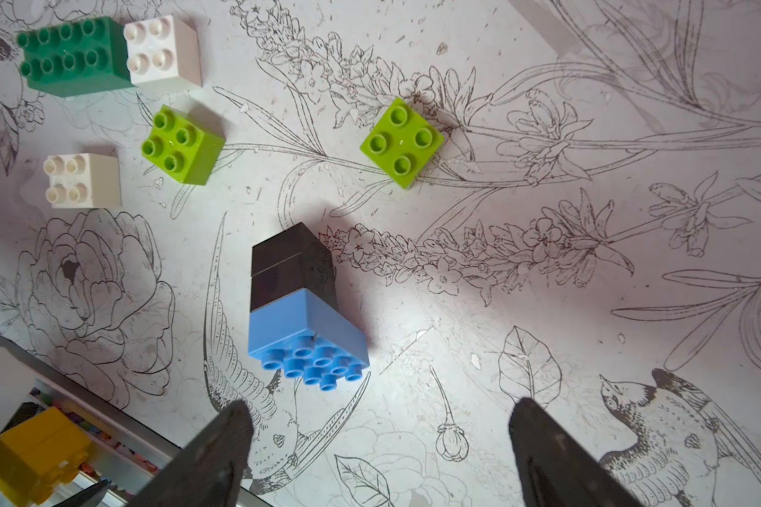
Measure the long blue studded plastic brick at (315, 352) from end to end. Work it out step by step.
Real size ≈ 6.1 cm
Endpoints: (261, 307), (350, 381)
Size in the image = √((350 - 261)² + (381 - 307)²) = 116 px
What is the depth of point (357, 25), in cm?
18.0
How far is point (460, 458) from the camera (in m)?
0.189
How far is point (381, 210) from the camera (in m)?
0.186
